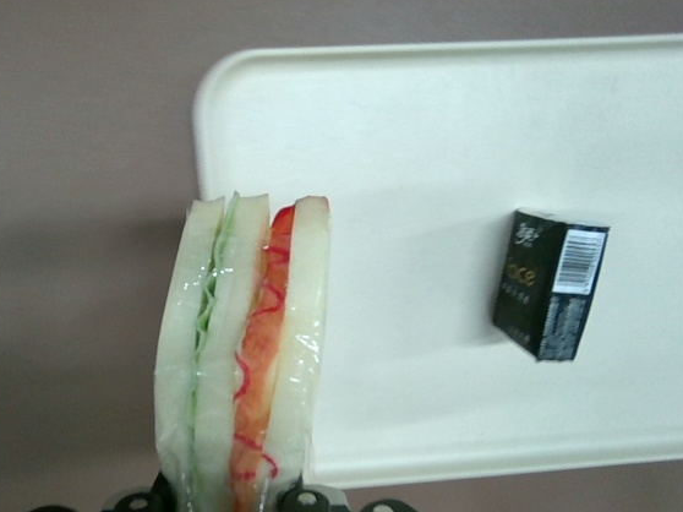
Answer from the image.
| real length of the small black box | 7.2 centimeters |
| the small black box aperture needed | 5.1 centimeters |
